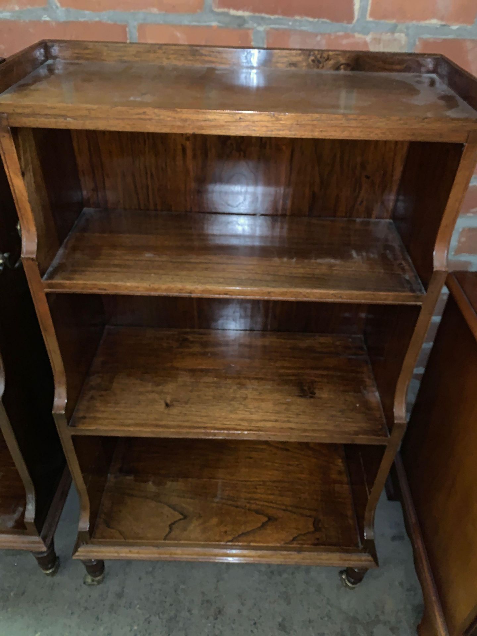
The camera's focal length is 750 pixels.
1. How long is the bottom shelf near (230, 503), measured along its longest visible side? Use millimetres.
529 mm
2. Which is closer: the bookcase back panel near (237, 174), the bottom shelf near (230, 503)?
the bookcase back panel
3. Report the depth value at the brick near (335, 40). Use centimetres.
122.6 cm
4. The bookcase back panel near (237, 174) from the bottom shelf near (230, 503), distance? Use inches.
25.8 in
